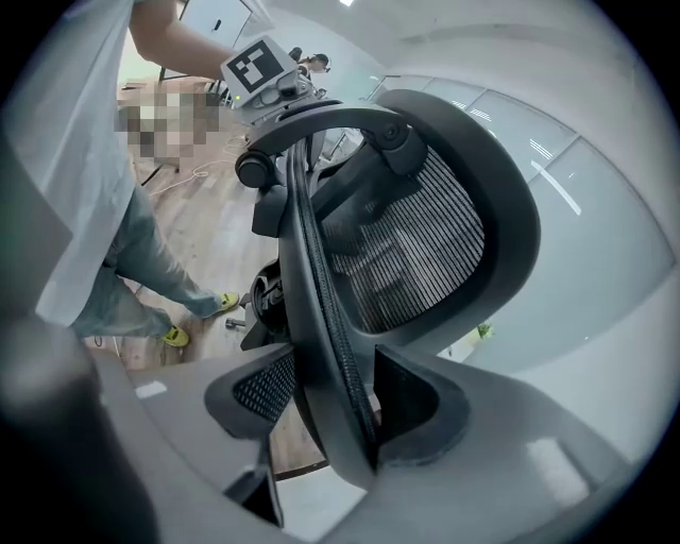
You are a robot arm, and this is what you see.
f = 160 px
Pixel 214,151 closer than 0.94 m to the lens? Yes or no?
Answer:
no
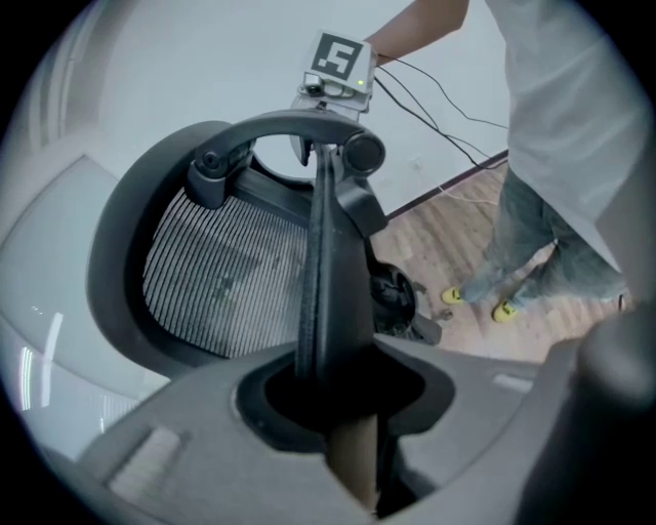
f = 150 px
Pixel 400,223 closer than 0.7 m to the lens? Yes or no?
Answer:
no
